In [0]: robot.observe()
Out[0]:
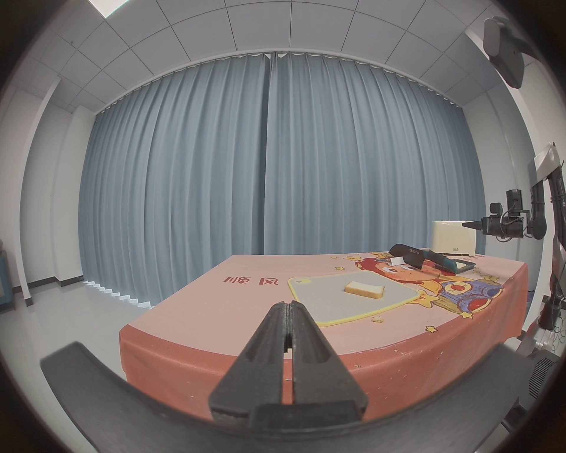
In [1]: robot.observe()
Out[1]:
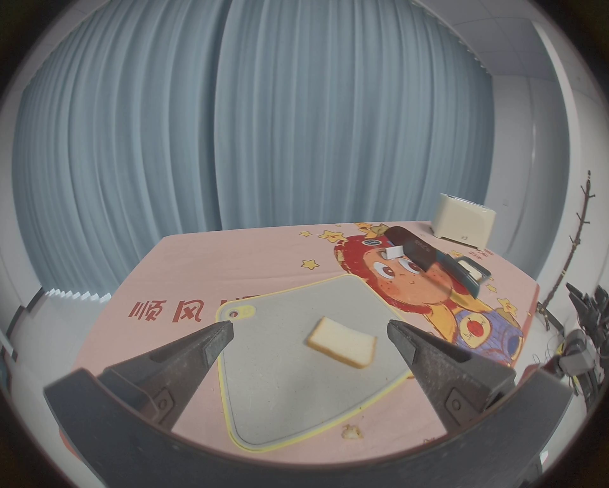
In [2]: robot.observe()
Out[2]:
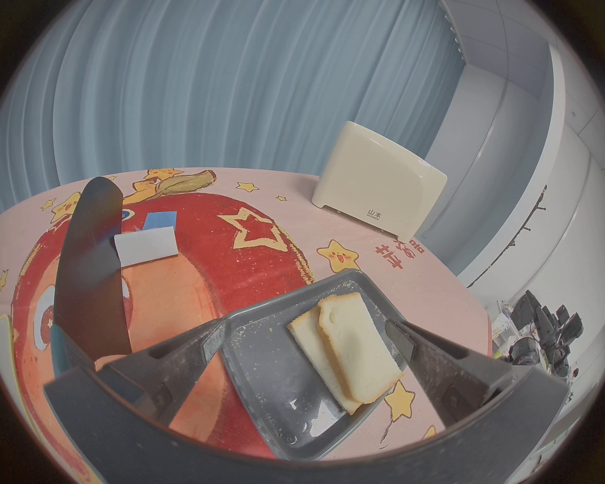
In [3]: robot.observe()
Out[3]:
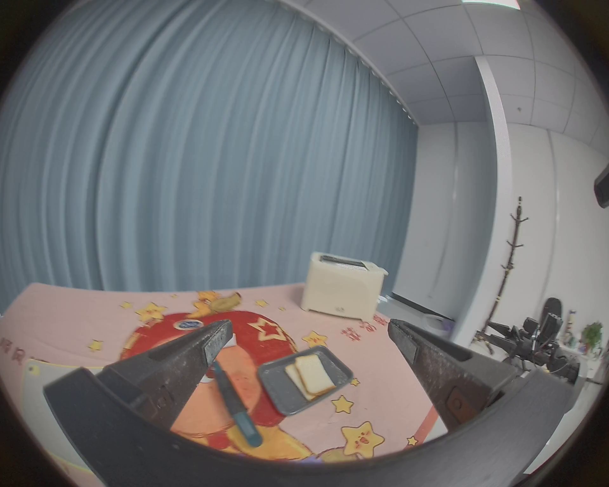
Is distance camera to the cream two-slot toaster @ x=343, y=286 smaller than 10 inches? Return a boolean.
false
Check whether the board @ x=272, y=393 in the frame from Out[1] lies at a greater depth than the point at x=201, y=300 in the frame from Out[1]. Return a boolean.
false
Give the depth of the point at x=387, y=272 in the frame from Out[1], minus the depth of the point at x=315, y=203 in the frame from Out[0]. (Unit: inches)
-34.0 inches
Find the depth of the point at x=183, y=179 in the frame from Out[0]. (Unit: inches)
47.3 inches
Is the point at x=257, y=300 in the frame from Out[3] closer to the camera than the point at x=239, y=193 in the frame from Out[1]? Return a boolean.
true
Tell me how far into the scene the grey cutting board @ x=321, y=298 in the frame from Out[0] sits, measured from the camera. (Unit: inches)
11.1 inches
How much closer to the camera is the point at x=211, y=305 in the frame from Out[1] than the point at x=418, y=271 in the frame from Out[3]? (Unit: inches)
74.1 inches
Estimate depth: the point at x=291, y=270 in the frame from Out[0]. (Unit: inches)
18.7 inches
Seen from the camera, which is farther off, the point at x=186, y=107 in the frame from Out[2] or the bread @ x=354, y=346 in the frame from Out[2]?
the point at x=186, y=107 in the frame from Out[2]
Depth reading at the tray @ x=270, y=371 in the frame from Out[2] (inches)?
3.4 inches
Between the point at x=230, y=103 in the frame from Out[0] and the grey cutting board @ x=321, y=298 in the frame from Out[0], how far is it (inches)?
67.0 inches
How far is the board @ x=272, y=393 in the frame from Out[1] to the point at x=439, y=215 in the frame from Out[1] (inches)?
28.3 inches
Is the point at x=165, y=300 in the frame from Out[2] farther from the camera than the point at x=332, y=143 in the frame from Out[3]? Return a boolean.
false
